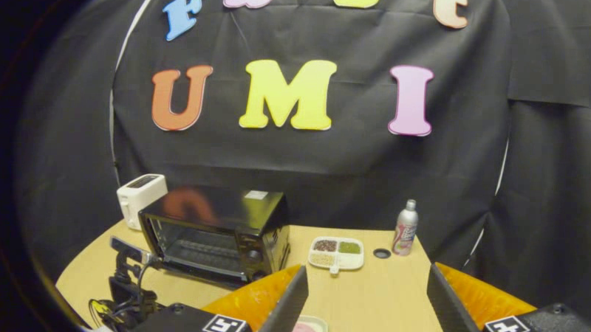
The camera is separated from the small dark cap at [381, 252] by 632 millimeters.
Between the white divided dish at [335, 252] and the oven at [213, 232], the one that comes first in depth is the oven.
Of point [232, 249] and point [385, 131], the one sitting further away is point [385, 131].
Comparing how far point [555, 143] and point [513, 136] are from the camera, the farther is point [513, 136].
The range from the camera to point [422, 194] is 783 millimeters.
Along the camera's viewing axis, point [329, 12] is 756 millimeters out.
